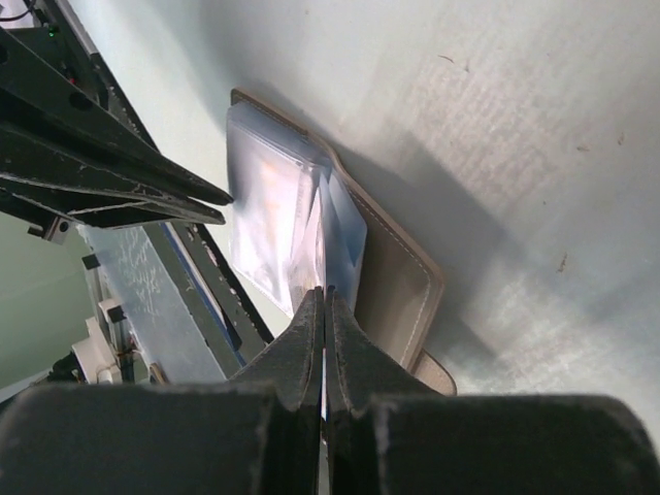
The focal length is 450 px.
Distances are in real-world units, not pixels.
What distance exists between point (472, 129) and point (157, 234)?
1.235 feet

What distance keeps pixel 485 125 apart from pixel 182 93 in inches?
9.03

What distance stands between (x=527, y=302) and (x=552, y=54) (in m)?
0.073

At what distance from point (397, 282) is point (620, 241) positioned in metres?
0.080

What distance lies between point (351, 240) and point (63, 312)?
5.973 ft

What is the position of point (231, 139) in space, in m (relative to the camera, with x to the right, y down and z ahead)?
(-0.049, -0.053, 0.220)

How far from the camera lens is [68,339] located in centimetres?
173.9

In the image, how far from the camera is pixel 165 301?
51.2 cm

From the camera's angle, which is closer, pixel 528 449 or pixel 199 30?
pixel 528 449

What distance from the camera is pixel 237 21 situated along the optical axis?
216 millimetres

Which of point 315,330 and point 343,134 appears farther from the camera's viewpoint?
point 343,134

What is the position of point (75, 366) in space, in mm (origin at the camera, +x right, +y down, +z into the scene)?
(-579, 271, 1004)

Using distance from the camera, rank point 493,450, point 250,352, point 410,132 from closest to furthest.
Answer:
point 493,450, point 410,132, point 250,352

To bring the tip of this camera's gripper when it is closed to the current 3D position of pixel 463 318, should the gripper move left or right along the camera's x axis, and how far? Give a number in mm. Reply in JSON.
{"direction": "right", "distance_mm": 51}

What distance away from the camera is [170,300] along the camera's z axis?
49.3cm

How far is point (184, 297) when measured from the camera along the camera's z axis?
1.438ft

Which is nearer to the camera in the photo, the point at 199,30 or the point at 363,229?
the point at 363,229

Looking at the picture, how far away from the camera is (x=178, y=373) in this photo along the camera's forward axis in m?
0.598

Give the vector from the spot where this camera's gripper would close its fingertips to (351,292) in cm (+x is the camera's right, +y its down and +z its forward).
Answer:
(0.9, -0.1, 0.7)

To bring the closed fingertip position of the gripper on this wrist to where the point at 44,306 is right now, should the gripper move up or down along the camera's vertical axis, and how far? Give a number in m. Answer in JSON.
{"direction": "down", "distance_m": 0.198}

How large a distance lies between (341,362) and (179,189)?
0.541 ft

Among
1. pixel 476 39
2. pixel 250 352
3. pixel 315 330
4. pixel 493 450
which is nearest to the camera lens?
pixel 493 450

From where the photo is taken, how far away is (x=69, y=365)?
39.41 inches

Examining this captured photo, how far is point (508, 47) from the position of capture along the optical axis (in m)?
0.119

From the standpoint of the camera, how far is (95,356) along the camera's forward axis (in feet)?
3.299

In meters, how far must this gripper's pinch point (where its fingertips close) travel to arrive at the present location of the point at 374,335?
0.053

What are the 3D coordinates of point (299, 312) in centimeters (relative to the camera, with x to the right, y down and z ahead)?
(-0.8, 1.7, 11.9)
